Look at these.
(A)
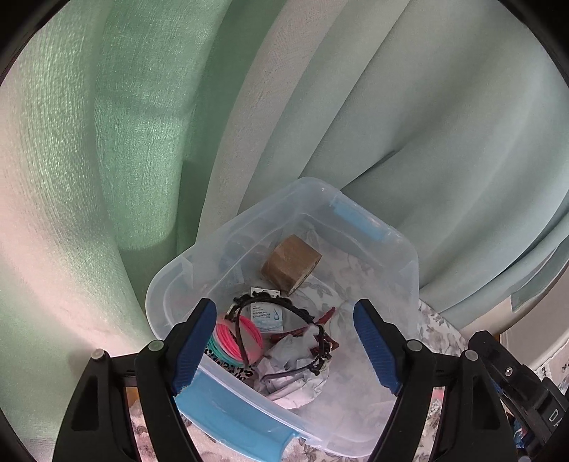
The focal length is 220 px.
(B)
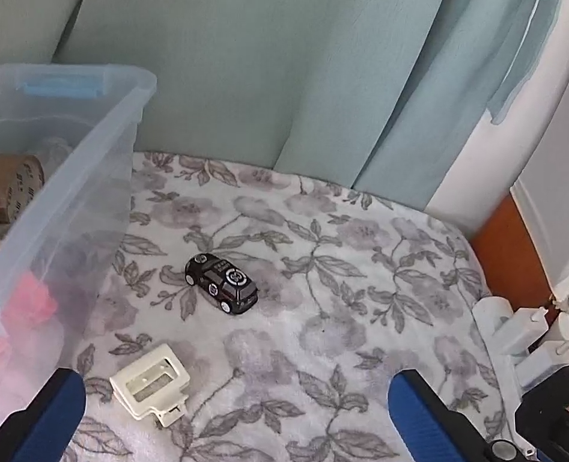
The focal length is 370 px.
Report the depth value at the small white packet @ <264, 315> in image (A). Approximately 10.6 inches.
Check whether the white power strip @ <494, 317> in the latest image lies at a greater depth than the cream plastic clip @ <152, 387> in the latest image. Yes.
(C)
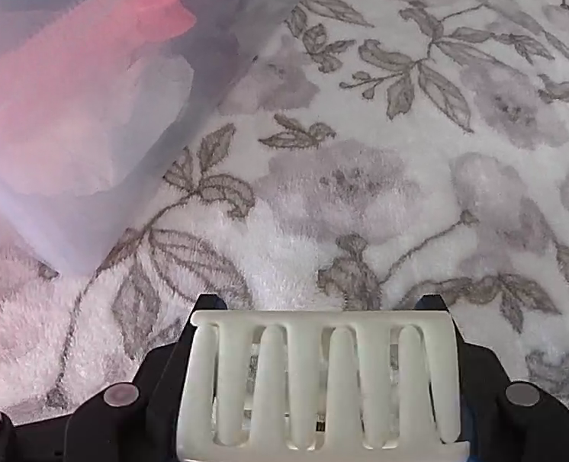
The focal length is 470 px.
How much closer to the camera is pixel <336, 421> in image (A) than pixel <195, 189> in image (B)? 8.2 inches.
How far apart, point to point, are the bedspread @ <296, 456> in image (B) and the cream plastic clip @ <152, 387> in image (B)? Approximately 4.7 inches.
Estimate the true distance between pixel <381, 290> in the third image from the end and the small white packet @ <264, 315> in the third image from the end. Approximately 11.9 inches.
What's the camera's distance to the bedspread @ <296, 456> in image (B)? Approximately 9.4 inches.
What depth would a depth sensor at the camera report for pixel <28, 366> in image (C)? Approximately 6.3 inches.
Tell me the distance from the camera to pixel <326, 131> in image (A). Approximately 11.6 inches.
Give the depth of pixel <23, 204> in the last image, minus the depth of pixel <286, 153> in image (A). -5.1 inches.
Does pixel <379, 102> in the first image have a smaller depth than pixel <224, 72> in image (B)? Yes.
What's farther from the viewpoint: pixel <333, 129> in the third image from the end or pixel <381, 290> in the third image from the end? Pixel <381, 290> in the third image from the end.
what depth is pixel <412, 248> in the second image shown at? Approximately 18.3 inches.
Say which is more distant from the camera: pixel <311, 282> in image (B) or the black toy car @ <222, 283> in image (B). Pixel <311, 282> in image (B).
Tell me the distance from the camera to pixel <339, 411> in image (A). Approximately 9.5 inches.
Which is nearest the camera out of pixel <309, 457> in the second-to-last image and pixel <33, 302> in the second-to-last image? Pixel <33, 302> in the second-to-last image.
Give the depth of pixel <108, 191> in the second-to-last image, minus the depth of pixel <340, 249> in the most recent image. 2.7 inches.
